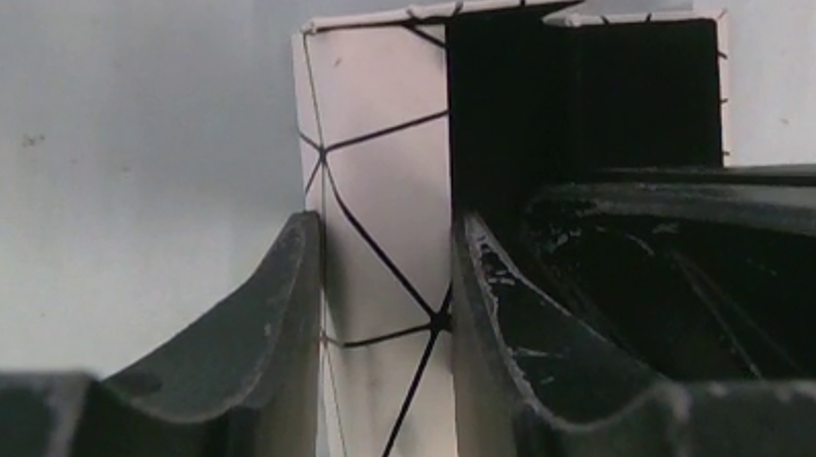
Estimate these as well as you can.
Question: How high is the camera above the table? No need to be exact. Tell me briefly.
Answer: It's 153 millimeters up.

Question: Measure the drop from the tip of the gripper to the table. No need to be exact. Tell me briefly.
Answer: The drop is 15 millimeters.

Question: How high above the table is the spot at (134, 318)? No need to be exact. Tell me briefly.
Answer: It's 0 millimeters up.

